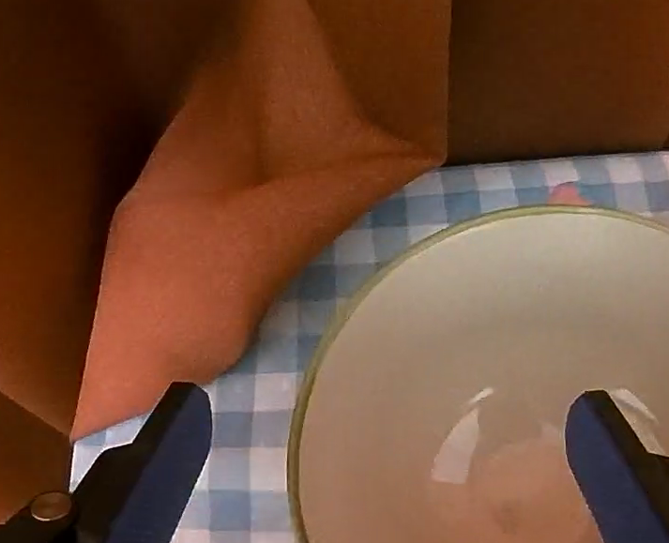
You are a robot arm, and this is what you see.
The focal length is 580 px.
Based on this photo, what's the distance between the spot at pixel column 374, row 140 and the spot at pixel column 448, row 276 in cm? Number only.

4.7

i need the depth for the spot at pixel column 79, row 73
I need it in cm. Number only.

22.1

Estimate how far from the lens the spot at pixel column 529, row 447 is. I need it in cm. Number only.

15.6

